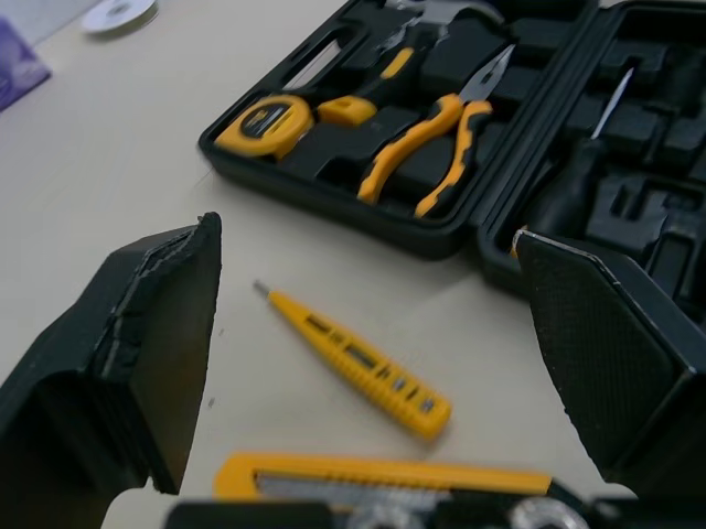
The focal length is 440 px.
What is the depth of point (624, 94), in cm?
26.0
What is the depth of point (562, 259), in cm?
8.0
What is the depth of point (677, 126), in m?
0.234
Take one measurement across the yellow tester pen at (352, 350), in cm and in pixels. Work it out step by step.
Physical size ≈ 1.9 cm
Opposite edges: (338, 371), (361, 339)
Size in the image = √((361 − 338)² + (371 − 339)²) = 39 px
